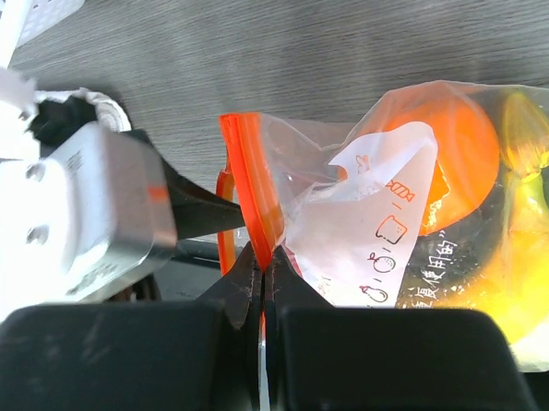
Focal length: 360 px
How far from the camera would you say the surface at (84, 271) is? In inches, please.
Around 3.6 in.
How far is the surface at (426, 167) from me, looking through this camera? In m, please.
Approximately 0.175 m.
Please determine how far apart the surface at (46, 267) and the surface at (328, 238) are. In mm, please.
Straight line: 112 mm.
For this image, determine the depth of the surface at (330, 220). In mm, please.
168 mm, roughly.
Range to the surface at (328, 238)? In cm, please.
Around 16.6 cm.
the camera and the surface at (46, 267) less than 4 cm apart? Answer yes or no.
no
